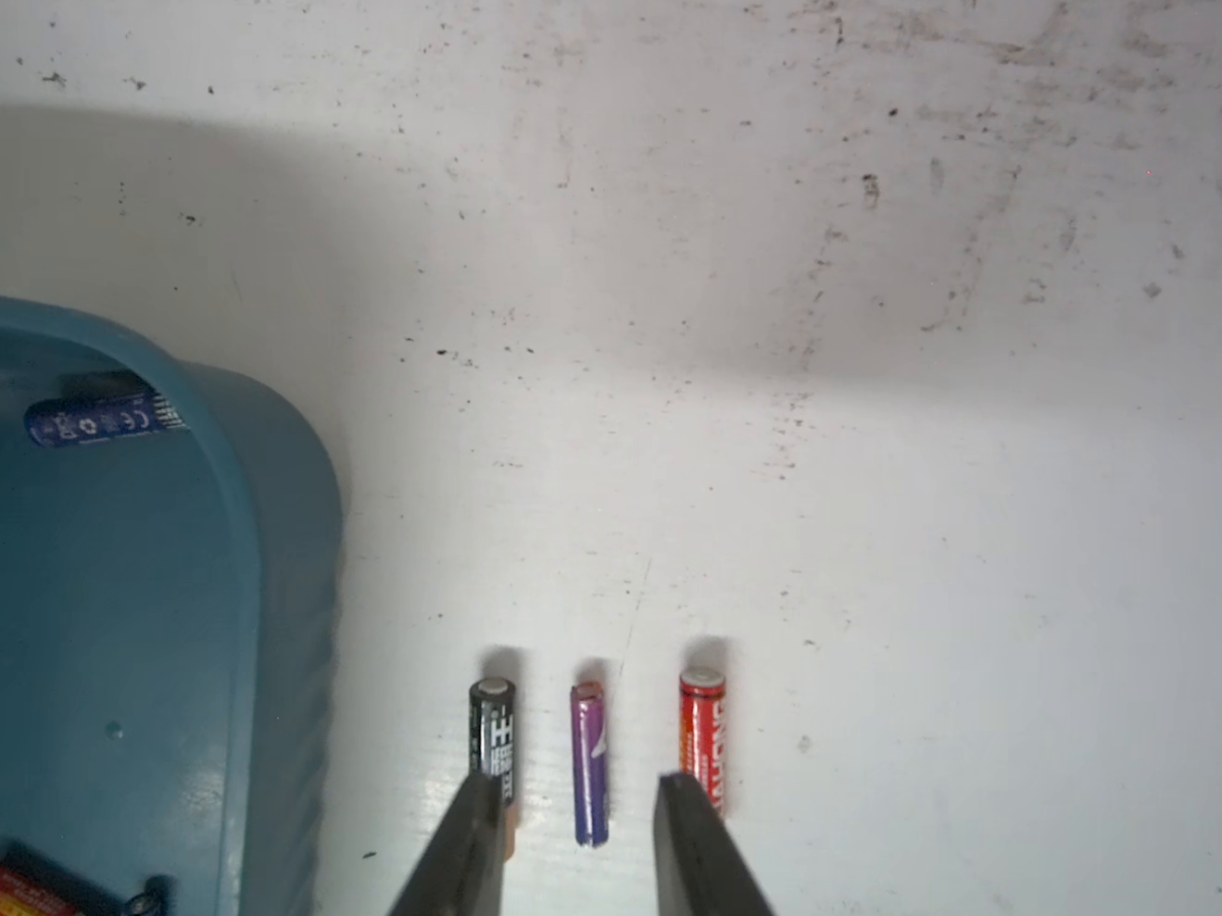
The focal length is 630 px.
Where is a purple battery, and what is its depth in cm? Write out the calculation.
Position in the image: (585, 697)
Edges: (587, 683), (592, 846)
Span in the image = sqrt((592 - 587)^2 + (846 - 683)^2) = 163 px
Physical span: about 4.6 cm
Depth = focal length * physical span / span in the image = 630 * 4.6 / 163 = 17.8 cm
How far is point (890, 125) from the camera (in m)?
0.173
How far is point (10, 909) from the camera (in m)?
0.195
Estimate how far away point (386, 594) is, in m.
0.192
